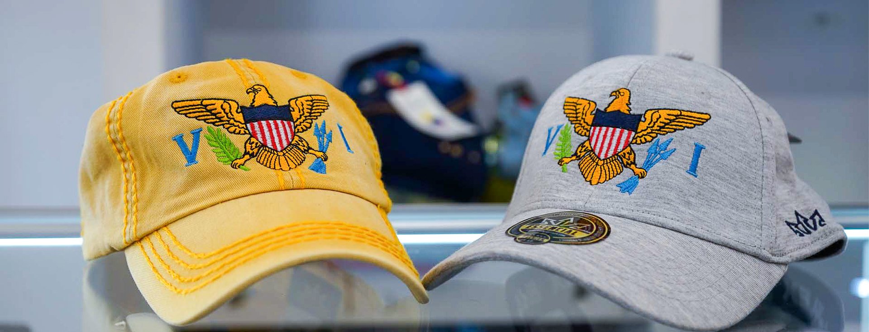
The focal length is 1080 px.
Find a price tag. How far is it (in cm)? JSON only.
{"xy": [428, 112], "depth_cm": 117.2}
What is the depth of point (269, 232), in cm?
60.1
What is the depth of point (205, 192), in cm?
64.3
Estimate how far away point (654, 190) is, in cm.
67.1
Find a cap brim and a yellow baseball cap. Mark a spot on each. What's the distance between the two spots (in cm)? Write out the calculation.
Cap brim: pixel (260, 247), depth ≈ 59.1 cm
Yellow baseball cap: pixel (234, 184), depth ≈ 64.5 cm
Gap in the image plane ≈ 4.1 cm
Depth gap = 64.5 - 59.1 = 5.4 cm
Straight-line distance = sqrt(gap in the image plane^2 + depth gap^2) = sqrt(4.1^2 + 5.4^2) = 6.8 cm
